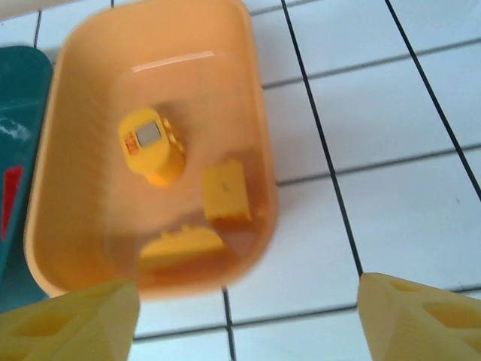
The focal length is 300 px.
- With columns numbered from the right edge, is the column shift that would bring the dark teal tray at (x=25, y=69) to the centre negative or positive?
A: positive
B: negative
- B
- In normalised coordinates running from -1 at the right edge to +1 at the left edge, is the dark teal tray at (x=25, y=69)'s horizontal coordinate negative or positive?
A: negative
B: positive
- B
